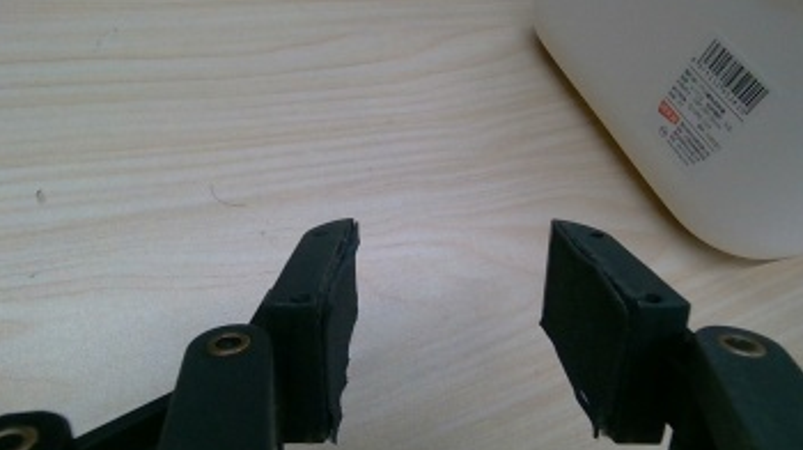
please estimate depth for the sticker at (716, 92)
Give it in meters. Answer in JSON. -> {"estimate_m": 0.153}
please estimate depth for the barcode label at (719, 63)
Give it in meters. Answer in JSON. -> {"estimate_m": 0.150}
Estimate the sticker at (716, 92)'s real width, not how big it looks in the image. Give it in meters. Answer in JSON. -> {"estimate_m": 0.033}
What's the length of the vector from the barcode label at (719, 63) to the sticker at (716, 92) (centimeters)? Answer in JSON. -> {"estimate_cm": 0.9}
